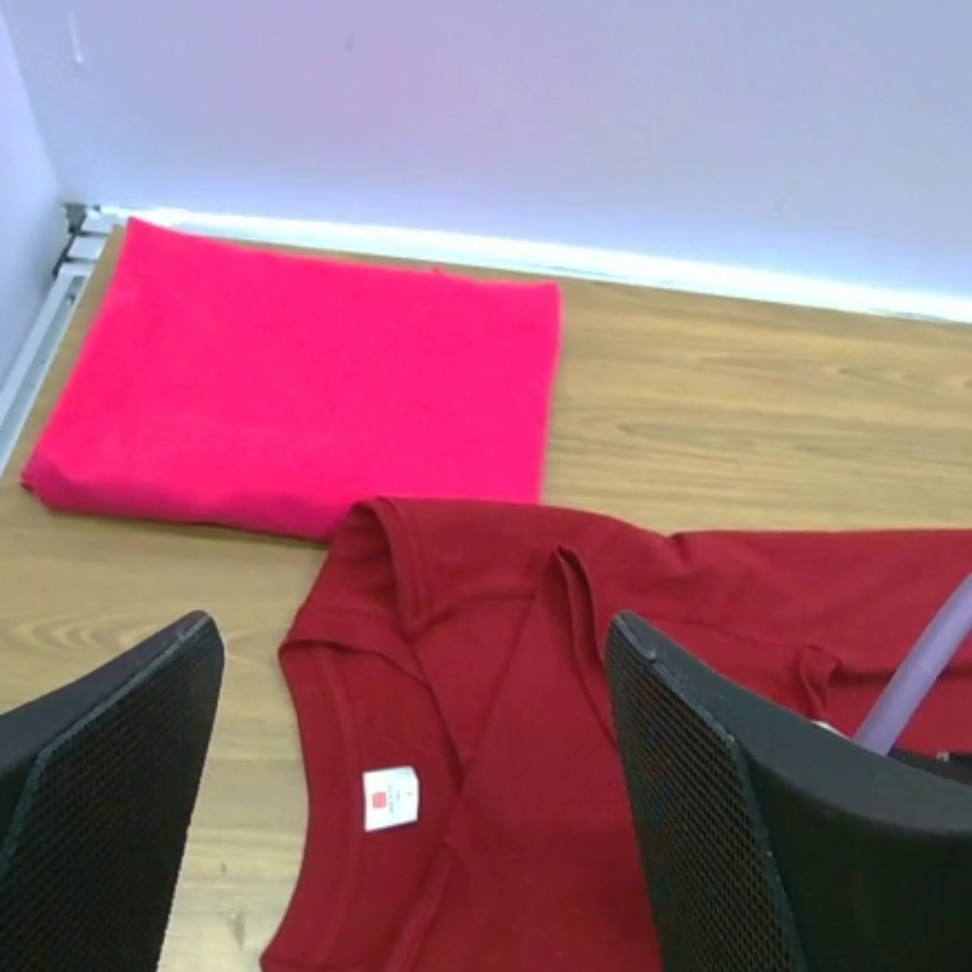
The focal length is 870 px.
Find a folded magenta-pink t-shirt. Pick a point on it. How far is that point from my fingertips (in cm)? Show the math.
Where the fingertips would meet: at (407, 635), depth ≈ 14.9 cm
Folded magenta-pink t-shirt: at (296, 382), depth ≈ 49.7 cm
Forward = object depth - fingertip depth = 49.7 - 14.9 = 34.8 cm
Right of the fingertips ≈ -7.9 cm
Down from the fingertips ≈ -10.0 cm
Total distance = √(forward² + right² + down²) = √(34.8² + (-7.9)² + (-10.0)²) = 37.1 cm
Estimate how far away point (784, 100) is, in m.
0.55
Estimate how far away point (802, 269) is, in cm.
64.8
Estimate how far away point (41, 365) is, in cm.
54.7
